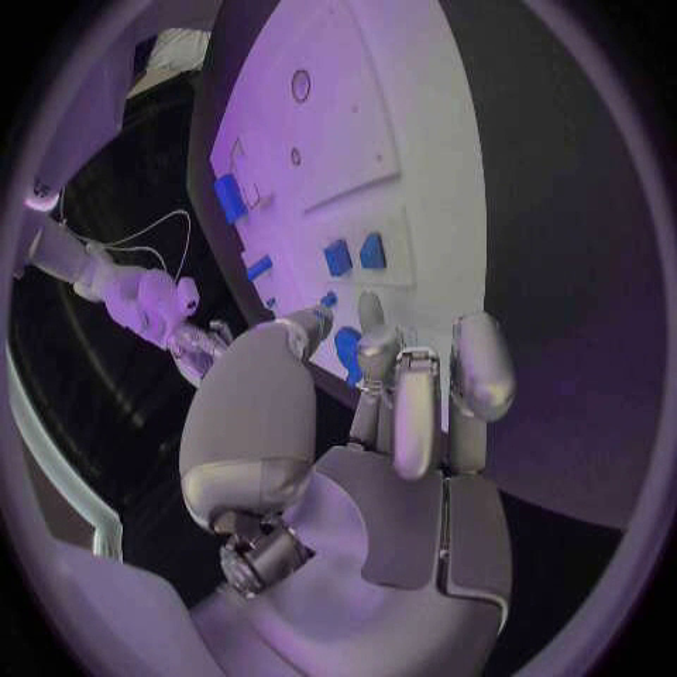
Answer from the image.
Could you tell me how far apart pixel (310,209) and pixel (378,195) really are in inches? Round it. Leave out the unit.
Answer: 3
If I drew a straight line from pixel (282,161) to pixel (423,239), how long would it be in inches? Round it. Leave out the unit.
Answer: 6
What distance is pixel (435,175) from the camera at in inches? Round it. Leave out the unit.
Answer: 4
